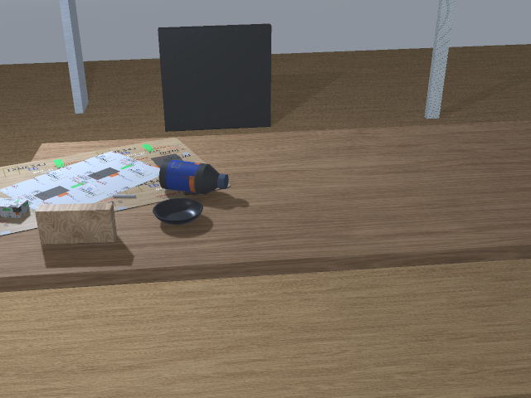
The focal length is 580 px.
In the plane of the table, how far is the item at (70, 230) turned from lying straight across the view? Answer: 4°
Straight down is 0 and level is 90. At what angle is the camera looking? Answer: 64°
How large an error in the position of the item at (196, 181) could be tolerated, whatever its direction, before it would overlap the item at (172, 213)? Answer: 4.4 centimeters
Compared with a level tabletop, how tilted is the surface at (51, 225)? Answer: 90°
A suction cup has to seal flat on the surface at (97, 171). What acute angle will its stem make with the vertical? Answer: 0°
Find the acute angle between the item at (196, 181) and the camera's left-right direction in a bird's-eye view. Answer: 17°
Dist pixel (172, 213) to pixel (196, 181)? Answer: 8.9 centimeters
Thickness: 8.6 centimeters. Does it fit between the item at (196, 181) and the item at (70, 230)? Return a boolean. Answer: true
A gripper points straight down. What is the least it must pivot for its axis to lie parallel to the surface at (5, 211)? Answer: 0°
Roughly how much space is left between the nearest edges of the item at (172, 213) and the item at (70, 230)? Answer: 7.3 centimeters
